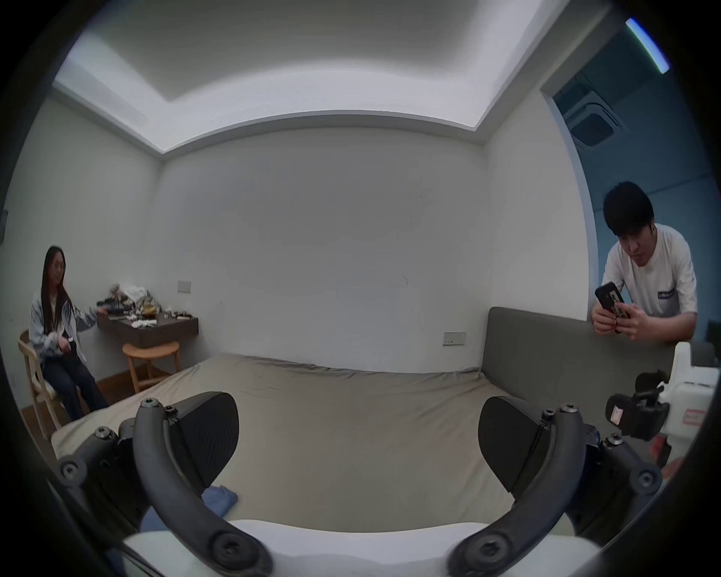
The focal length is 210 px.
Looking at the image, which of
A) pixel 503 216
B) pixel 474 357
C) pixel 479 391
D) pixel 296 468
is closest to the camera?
pixel 296 468

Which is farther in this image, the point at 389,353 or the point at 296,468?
the point at 389,353

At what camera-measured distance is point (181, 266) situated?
143.4cm

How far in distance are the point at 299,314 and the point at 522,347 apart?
141.8 centimetres

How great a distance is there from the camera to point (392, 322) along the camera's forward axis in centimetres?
141.4

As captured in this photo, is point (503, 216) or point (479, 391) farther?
point (503, 216)

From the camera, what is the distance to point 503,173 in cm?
117.6

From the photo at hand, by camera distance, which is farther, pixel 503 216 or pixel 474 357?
pixel 474 357

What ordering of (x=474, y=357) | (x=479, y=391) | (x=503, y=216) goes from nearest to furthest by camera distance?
(x=479, y=391), (x=503, y=216), (x=474, y=357)

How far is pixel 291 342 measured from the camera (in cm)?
142.3

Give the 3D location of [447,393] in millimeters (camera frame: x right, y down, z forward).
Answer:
(505, 603, 1081)

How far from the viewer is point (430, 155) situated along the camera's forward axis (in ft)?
4.582

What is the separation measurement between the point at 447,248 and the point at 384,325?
27.35 inches

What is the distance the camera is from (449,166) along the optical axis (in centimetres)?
139.4

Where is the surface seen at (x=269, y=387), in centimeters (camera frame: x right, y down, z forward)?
(-51.2, 54.5, 104.4)

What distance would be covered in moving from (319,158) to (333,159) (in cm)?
11.3

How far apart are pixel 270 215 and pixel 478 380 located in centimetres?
186.7

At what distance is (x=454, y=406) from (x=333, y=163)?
176.5cm

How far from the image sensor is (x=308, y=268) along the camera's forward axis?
1.418 metres

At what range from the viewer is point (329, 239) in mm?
1414

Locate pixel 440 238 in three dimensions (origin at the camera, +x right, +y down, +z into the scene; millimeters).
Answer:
(559, -357, 1402)

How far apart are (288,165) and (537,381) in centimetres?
213.2

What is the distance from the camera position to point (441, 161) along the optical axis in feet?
4.577
